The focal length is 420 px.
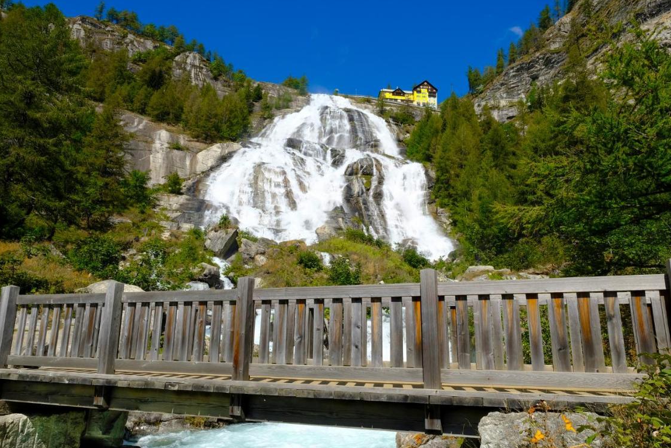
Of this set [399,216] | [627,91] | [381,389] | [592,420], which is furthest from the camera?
[399,216]

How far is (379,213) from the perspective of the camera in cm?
3461

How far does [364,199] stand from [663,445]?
107 ft

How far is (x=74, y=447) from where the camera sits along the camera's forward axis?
23.7 ft

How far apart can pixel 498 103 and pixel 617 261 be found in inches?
2571

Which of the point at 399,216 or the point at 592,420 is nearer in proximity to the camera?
the point at 592,420

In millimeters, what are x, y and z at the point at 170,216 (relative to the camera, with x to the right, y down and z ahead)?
(-12101, -600, 31862)

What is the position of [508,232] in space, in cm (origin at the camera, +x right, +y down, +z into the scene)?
(1167, 55, 2804)

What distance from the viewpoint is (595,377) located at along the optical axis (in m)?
3.96

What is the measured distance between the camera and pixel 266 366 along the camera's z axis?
522 centimetres

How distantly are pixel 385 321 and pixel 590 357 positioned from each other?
46.1 feet

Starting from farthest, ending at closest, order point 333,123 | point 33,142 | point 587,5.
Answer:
point 587,5, point 333,123, point 33,142

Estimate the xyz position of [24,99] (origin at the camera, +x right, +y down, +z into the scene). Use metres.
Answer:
(-16.40, -6.59, 23.05)

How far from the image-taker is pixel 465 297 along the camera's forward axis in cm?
450

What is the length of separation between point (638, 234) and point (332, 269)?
50.4ft

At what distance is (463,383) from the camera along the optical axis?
437 centimetres

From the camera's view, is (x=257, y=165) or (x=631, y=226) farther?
(x=257, y=165)

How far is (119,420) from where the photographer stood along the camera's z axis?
25.7 ft

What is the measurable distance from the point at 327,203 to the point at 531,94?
39317 millimetres

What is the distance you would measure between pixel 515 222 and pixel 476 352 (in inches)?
359

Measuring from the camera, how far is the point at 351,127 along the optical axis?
55.4m

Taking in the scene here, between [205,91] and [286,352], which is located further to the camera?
[205,91]

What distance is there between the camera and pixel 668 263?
3.98 metres
